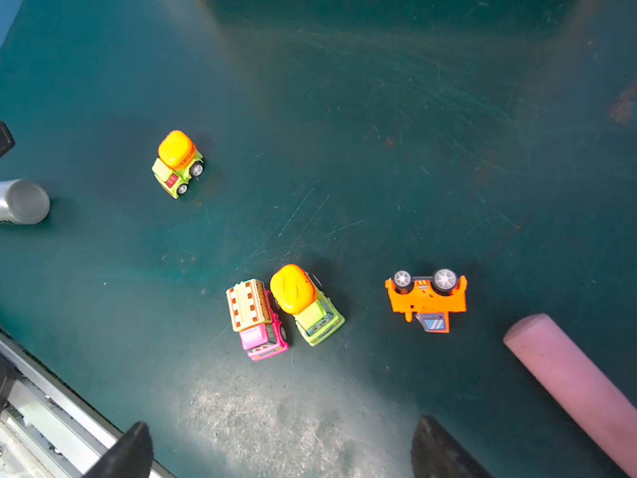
Q: For a loop over y counting down from height-1 in top-left-origin pixel coordinates, which is reached first, the round pink handle at (x=609, y=421) or the smooth silver metal cylinder at (x=2, y=201)?
A: the round pink handle
Q: Suppose the robot spins its wrist half a turn around the camera's viewing axis. Would the smooth silver metal cylinder at (x=2, y=201) then appear right or left of the round pink handle at (x=609, y=421)?
A: right
Q: Would a coin placed midway between the smooth silver metal cylinder at (x=2, y=201) and the round pink handle at (x=609, y=421) be on the right of the round pink handle at (x=609, y=421) in the photo?
A: no
